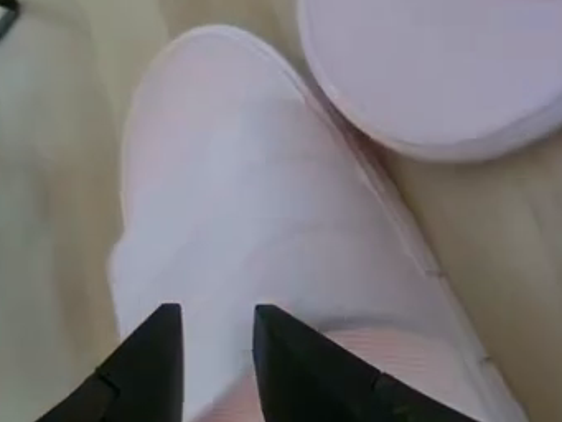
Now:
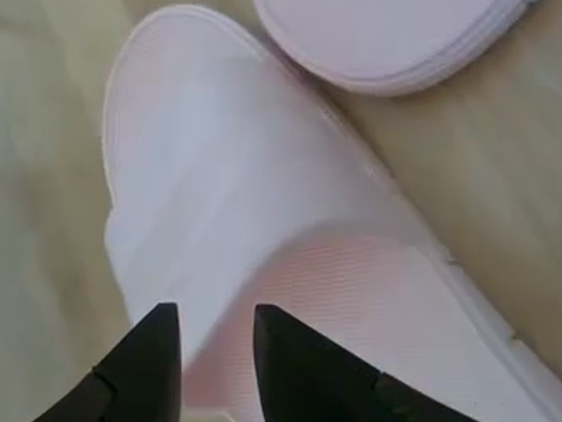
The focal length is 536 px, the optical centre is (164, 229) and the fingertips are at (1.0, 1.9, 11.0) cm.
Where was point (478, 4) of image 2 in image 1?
[559, 79]
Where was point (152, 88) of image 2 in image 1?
[179, 111]
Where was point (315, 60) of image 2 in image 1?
[362, 116]
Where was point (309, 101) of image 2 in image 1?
[349, 160]
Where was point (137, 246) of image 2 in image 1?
[142, 285]
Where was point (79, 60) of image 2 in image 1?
[110, 62]
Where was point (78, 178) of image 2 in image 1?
[95, 186]
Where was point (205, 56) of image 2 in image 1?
[242, 88]
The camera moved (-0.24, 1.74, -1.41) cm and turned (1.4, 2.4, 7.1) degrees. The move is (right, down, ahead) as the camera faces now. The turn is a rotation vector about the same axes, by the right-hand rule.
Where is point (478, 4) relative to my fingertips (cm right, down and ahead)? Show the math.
Match in image 1: (559, 79)
Lens distortion: small
Corrected for the turn = (559, 79) rotated by (-1.4, -2.4, -7.1) degrees = (503, 53)
Parallax in y = 53 - 4 = 49 px
Pixels from centre = 53 - 229 = -176 px
Depth = (focal length × move down - pixels from centre × move ahead) / parallax = (536 × 1.74 - (-176) × (-1.41)) / 49 = (932.64 - 248.16) / 49 = 684.48 / 49 = 14.0 cm
Right of the camera ≈ 8.3 cm
Down from the camera ≈ -6.0 cm
From the fingertips = (right, down, depth) - fingertips = (8.3, -6.0, 14.0) - (1.0, 1.9, 11.0) = (7.3, -7.9, 3.0) cm
Between the fingers? no
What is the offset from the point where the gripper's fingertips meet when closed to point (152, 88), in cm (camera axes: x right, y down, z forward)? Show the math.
Match in image 1: (179, 111)
Lens distortion: small
Corrected for the turn = (179, 111) rotated by (-1.4, -2.4, -7.1) degrees = (143, 125)
Parallax in y = 125 - 88 = 37 px
Pixels from centre = 125 - 229 = -104 px
Depth = (focal length × move down - pixels from centre × move ahead) / parallax = (536 × 1.74 - (-104) × (-1.41)) / 37 = (932.64 - 146.64) / 37 = 786 / 37 = 21.2 cm
Right of the camera = (x - centre x) × depth / focal length = (152 - 164) × 21.2 / 536 = -0.5 cm
Down from the camera = (y - centre y) × depth / focal length = (88 - 229) × 21.2 / 536 = -5.6 cm
From the fingertips = (right, down, depth) - fingertips = (-0.5, -5.6, 21.2) - (1.0, 1.9, 11.0) = (-1.5, -7.5, 10.2) cm
Between the fingers? no
